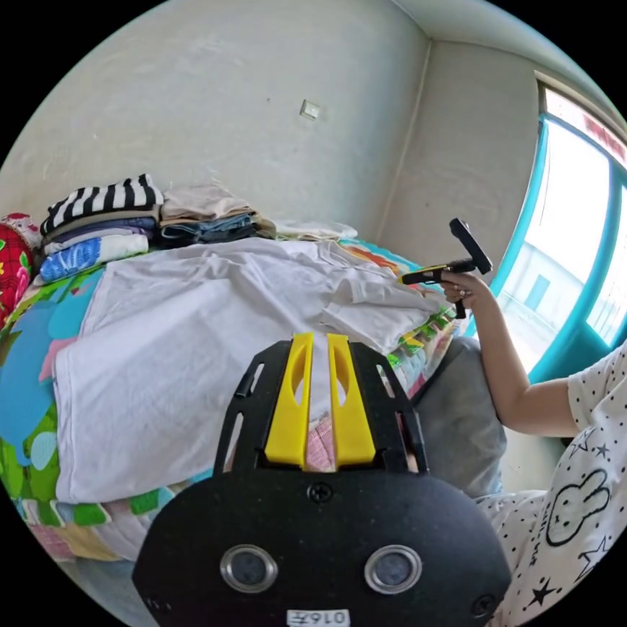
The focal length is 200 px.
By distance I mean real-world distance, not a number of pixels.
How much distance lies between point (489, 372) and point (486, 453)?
0.197 metres

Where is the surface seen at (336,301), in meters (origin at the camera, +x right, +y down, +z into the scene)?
(0.048, -0.025, 0.424)

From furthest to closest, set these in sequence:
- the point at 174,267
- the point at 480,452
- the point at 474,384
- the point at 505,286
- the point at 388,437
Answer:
the point at 505,286 > the point at 174,267 > the point at 474,384 > the point at 480,452 > the point at 388,437

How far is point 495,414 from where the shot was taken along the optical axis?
0.327 m

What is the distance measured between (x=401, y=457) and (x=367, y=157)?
208.9 cm

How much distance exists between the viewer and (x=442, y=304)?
20.48 inches

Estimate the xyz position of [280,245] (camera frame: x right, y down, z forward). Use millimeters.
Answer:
(-103, -214, 621)

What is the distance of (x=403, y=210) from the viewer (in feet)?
6.115

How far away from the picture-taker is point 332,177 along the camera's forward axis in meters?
1.402

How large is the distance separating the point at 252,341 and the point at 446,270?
1.432 feet

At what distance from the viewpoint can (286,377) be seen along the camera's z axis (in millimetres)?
88

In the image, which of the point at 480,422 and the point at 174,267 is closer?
the point at 480,422

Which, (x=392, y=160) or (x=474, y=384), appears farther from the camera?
(x=392, y=160)

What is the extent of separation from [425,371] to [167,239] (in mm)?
897

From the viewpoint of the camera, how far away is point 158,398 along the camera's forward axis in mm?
184

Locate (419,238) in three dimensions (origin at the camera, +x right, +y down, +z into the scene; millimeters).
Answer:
(1070, -788, 1834)

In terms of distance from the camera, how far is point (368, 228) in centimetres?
202.0

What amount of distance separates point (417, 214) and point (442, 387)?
1941 mm

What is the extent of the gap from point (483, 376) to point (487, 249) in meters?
1.703

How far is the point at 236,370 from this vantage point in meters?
0.246

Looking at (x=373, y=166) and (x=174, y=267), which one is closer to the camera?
(x=174, y=267)

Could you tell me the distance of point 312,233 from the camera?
0.942m

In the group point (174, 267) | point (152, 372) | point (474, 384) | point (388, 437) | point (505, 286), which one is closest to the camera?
point (388, 437)
